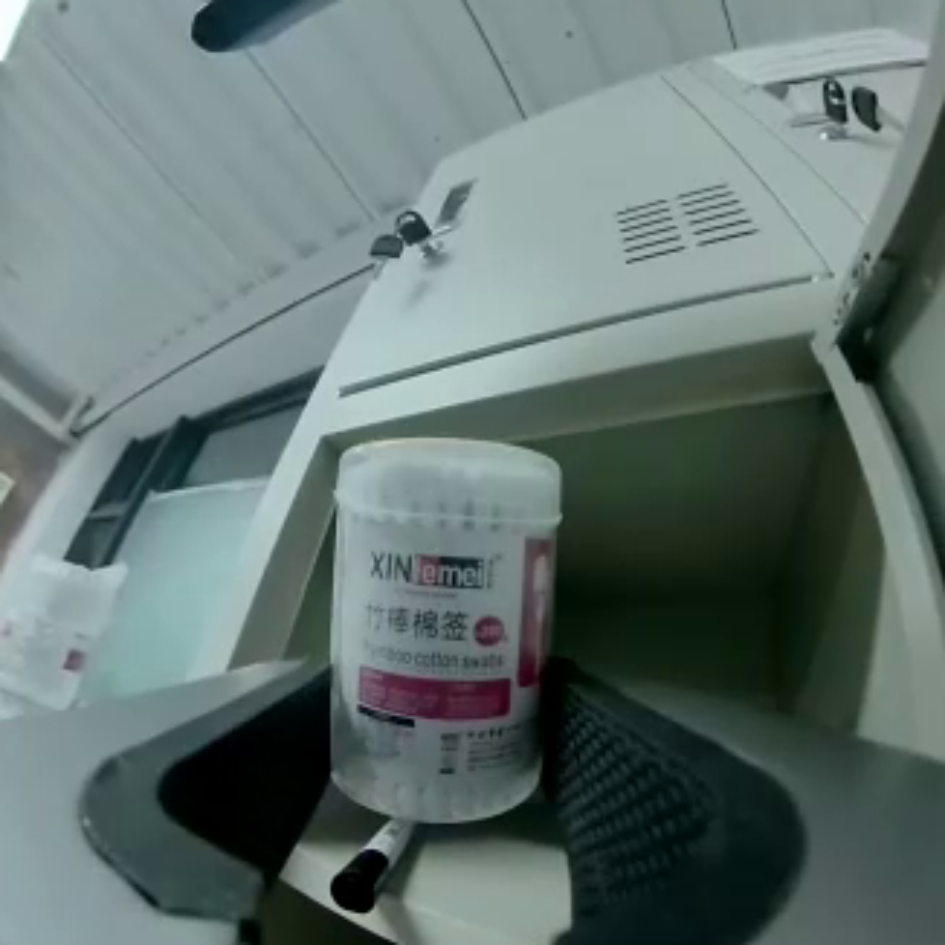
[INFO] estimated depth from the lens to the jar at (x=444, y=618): 0.08 metres
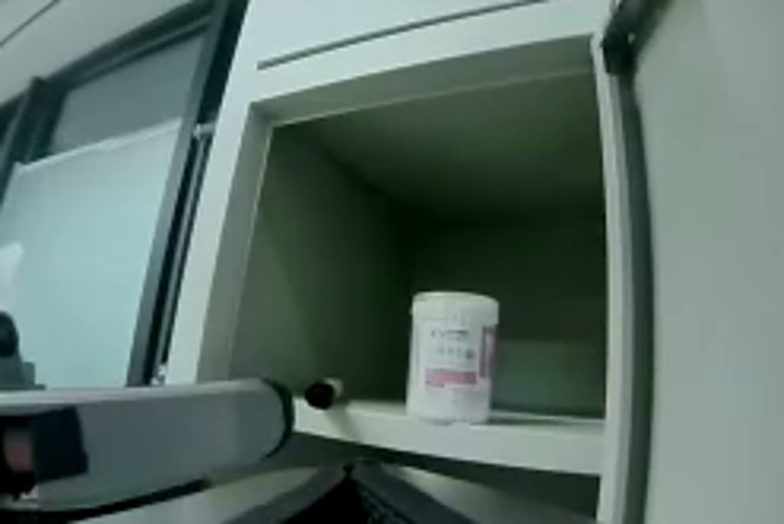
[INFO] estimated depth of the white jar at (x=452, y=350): 0.28 metres
